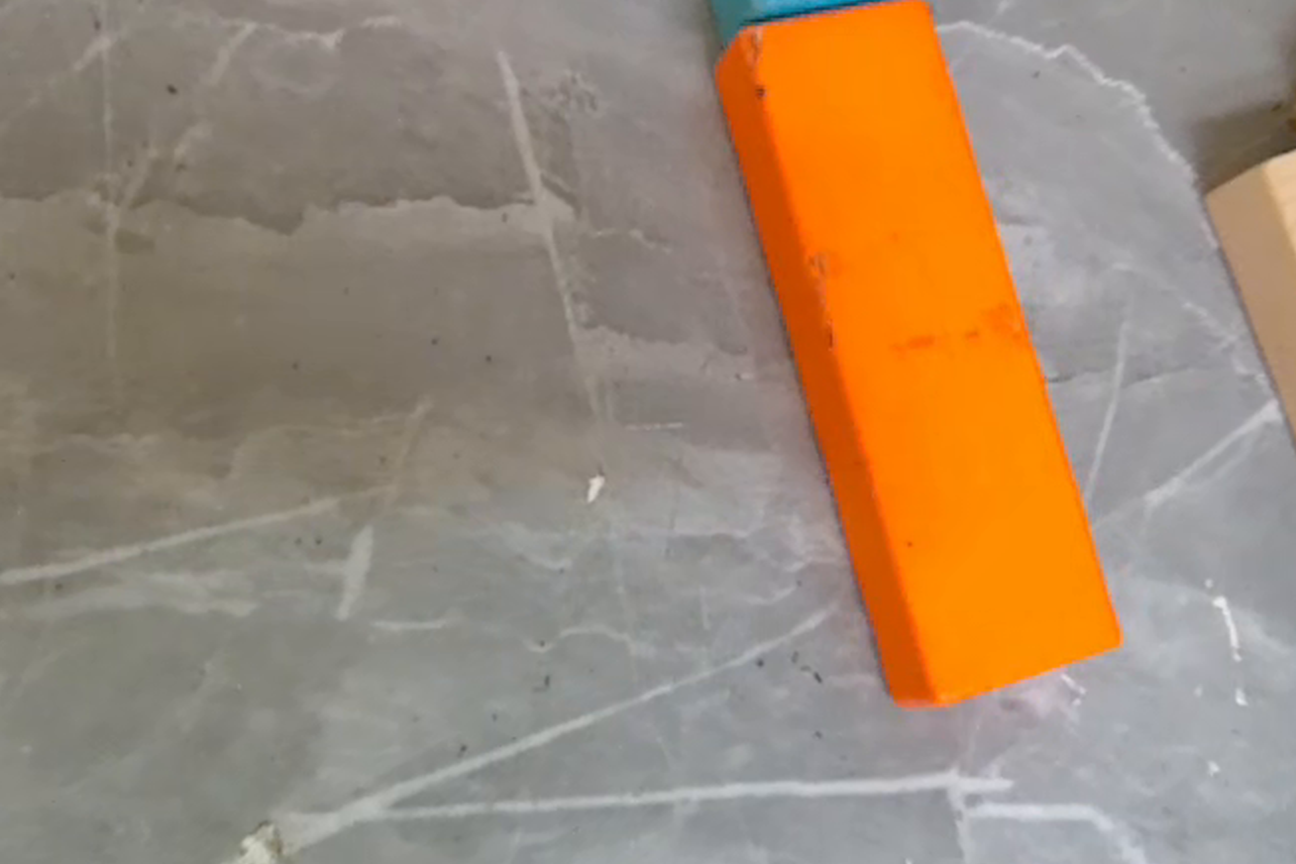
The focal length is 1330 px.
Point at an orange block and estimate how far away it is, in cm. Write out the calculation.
Pixel: (968, 532)
Opposite edges: (820, 15), (1010, 682)
Apparent span = sqrt((1010 - 820)**2 + (682 - 15)**2) = 694 px
Real span ~ 8.8 cm
Distance = focal length * real span / apparent span = 1330 * 8.8 / 694 = 16.9 cm
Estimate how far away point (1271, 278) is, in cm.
20.0
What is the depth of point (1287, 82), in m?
0.217
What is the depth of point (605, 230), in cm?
18.7
